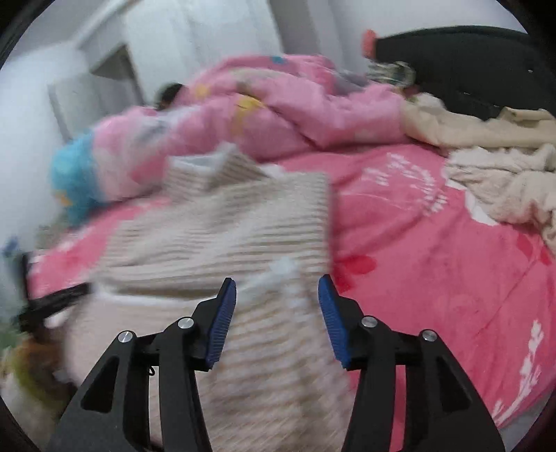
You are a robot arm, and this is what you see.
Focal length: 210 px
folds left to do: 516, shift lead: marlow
Guess how far pixel (312, 225) is from the lens. Measure in millimetres. No need to be exact.

The camera is 228 millimetres from pixel (312, 225).

From the camera's point of view, which is nearer: the spot @ (278, 115) or the sweater @ (226, 226)?

the sweater

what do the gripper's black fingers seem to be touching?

some cream fabric, it seems

Is pixel (313, 297) located more distant from the camera compared to pixel (177, 341)? Answer yes or no.

Yes

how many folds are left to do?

516 folds

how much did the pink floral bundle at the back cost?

i can't tell its price from a photo.

Give me the range from the camera to the bedsheet @ (434, 261). Measure in millimetres. No need to be exact.

About 186 millimetres from the camera.

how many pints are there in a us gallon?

there are 8 pints in a us gallon.

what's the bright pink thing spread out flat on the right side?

it looks like a patterned bedsheet.

